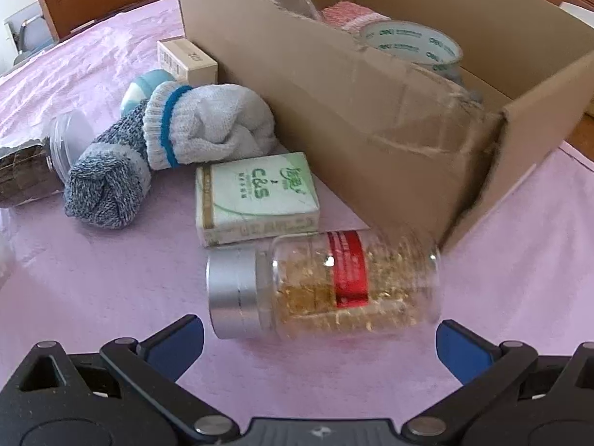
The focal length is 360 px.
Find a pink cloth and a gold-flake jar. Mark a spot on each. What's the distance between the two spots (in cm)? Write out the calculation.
Pink cloth: pixel (574, 260), depth: about 19.0 cm
Gold-flake jar: pixel (342, 282), depth: about 13.4 cm
Gap in the image plane: about 15.5 cm
Depth gap = 19.0 - 13.4 = 5.6 cm
Straight-line distance = sqrt(gap in the image plane^2 + depth gap^2) = sqrt(15.5^2 + 5.6^2) = 16.5 cm
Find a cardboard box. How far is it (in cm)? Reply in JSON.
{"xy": [402, 144], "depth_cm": 13.6}
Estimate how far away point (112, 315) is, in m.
0.16
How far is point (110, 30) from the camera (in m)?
0.37
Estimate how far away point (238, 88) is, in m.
0.19
